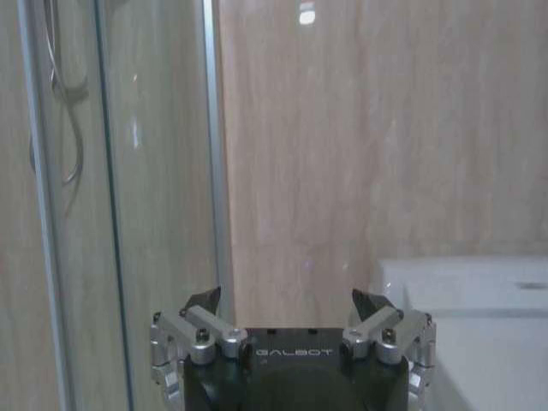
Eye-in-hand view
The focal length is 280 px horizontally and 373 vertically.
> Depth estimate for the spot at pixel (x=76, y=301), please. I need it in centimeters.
34.0 centimeters
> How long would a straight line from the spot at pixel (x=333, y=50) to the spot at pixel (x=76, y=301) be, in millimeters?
648 millimeters
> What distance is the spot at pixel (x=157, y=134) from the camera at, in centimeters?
51.4 centimeters
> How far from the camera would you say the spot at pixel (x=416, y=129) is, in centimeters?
67.7 centimeters
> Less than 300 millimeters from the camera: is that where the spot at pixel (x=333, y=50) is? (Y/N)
N
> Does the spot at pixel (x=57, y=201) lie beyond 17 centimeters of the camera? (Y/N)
Y
